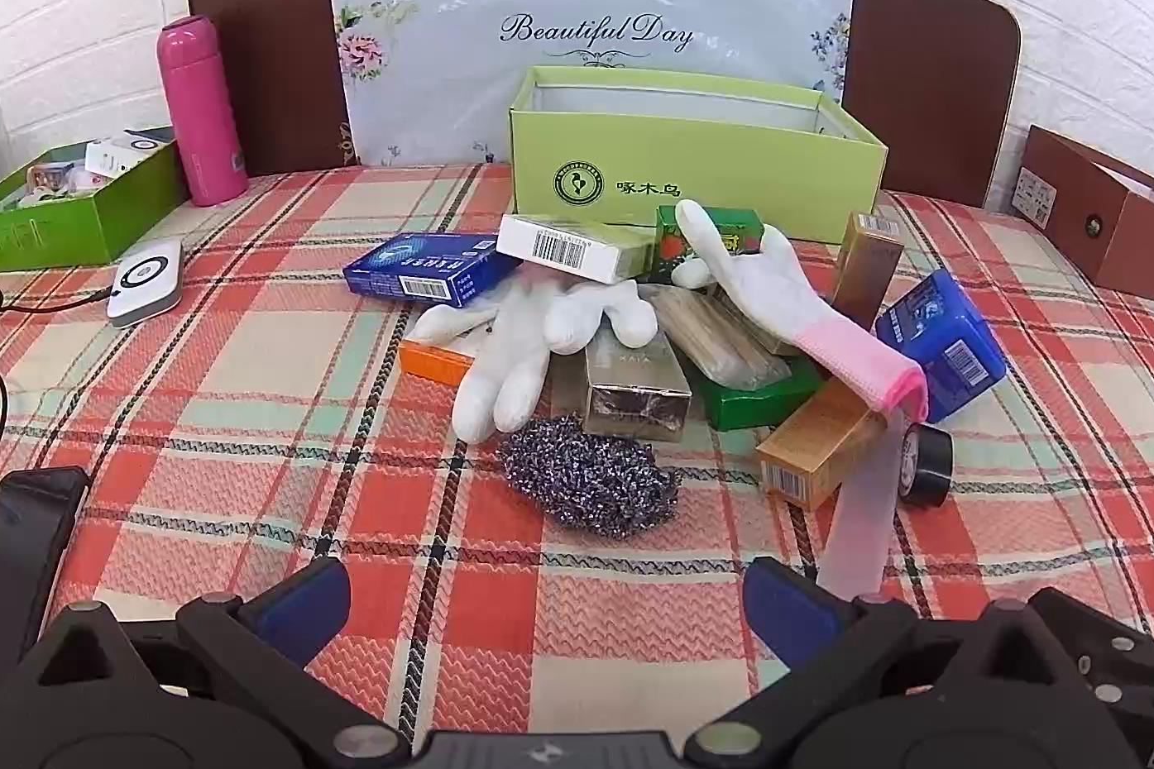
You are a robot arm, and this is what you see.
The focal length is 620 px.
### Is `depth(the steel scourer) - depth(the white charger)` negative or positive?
Negative

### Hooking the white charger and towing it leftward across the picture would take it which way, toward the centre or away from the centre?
Away from the centre

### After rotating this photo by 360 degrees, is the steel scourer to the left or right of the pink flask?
Right

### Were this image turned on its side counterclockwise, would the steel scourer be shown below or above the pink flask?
Above

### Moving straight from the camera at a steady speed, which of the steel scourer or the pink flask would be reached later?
The pink flask

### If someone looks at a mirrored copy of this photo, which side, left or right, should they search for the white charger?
Right

